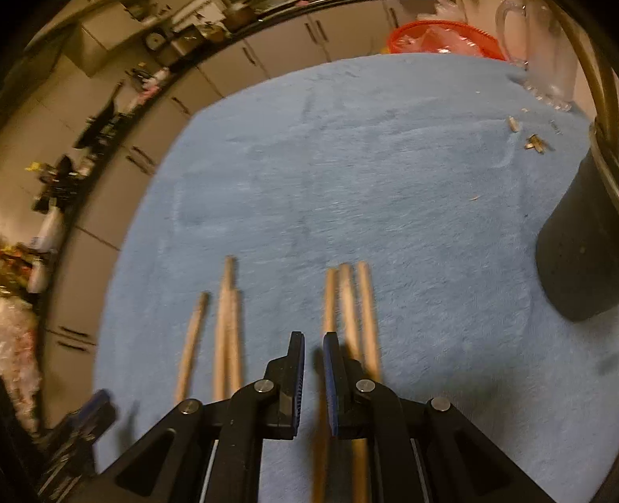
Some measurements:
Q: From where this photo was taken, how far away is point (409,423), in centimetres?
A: Approximately 6.0 centimeters
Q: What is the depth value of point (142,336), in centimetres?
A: Approximately 19.3 centimeters
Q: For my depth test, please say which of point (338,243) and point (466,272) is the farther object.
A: Point (338,243)
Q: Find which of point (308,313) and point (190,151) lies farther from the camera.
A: Point (190,151)
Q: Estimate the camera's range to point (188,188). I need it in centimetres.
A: Approximately 26.8 centimeters
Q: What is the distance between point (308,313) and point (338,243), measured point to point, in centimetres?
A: Approximately 4.9 centimeters
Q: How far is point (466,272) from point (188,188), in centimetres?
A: Approximately 29.5 centimeters
